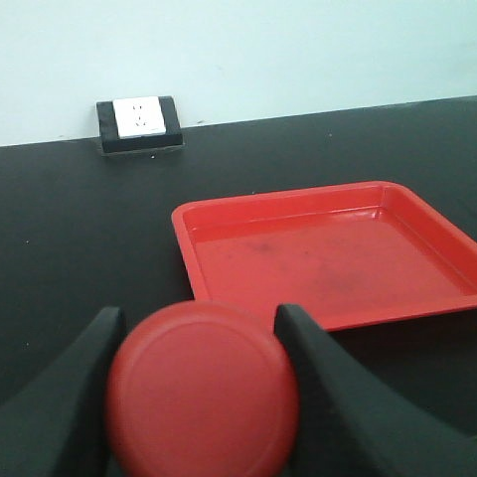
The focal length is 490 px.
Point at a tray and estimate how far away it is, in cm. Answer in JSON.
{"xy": [364, 253], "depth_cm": 60.1}
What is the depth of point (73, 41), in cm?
87.0
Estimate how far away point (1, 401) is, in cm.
43.4
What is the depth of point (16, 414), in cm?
7.3
